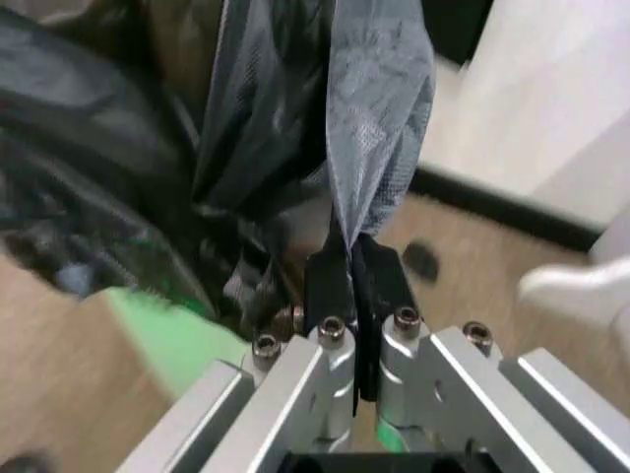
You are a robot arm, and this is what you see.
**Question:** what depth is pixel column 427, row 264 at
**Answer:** 497 mm.

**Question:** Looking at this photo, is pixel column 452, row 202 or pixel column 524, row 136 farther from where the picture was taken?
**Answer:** Pixel column 452, row 202.

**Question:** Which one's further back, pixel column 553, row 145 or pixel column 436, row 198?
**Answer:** Pixel column 436, row 198.

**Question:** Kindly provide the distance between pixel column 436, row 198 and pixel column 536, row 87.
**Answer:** 187 mm.

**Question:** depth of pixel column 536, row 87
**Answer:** 438 mm.

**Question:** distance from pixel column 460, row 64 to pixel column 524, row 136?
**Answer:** 159 mm.

